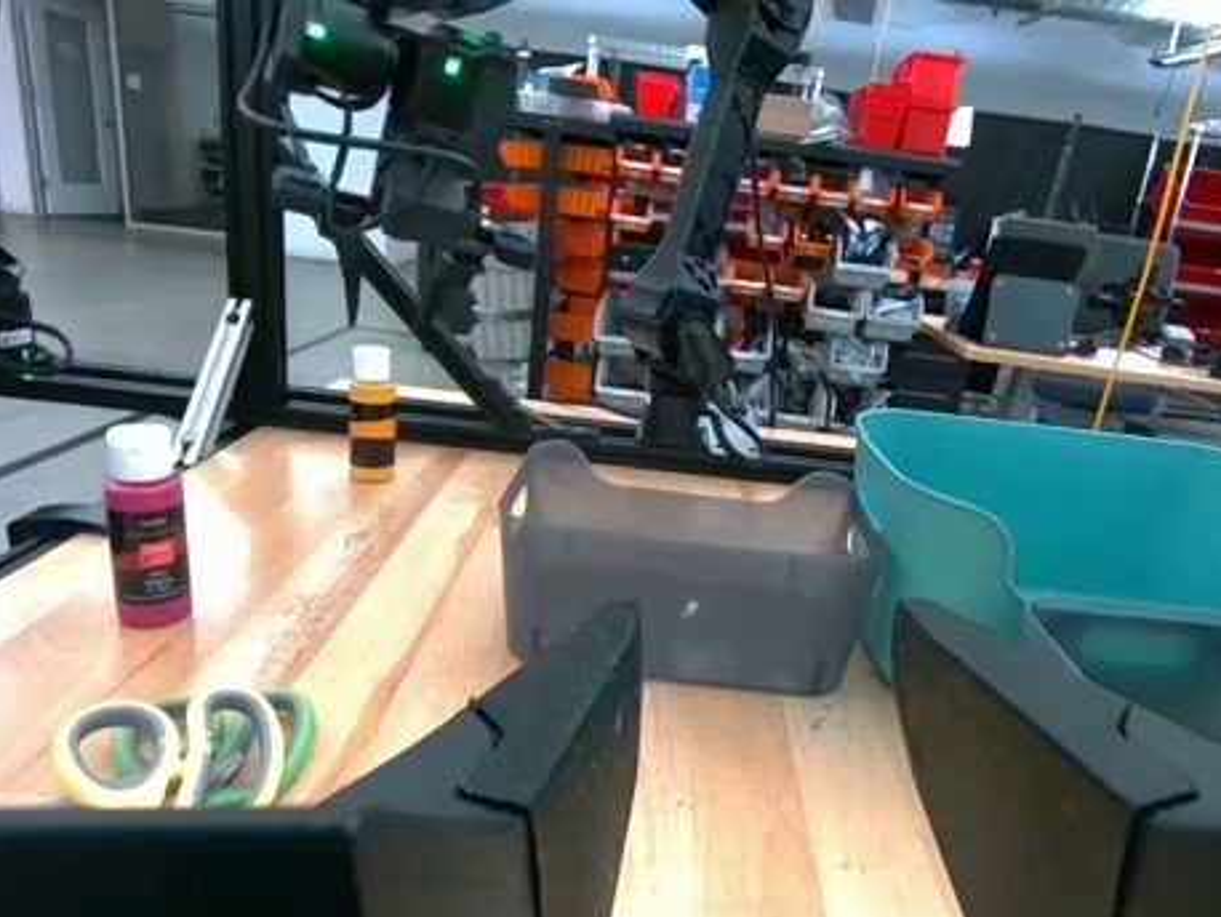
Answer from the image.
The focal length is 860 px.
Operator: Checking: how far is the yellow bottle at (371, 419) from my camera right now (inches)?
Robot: 25.8 inches
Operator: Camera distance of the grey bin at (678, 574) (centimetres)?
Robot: 41.5 centimetres
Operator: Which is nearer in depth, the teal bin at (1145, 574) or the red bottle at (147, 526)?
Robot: the red bottle
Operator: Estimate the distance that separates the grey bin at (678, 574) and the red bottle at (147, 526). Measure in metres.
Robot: 0.260 metres
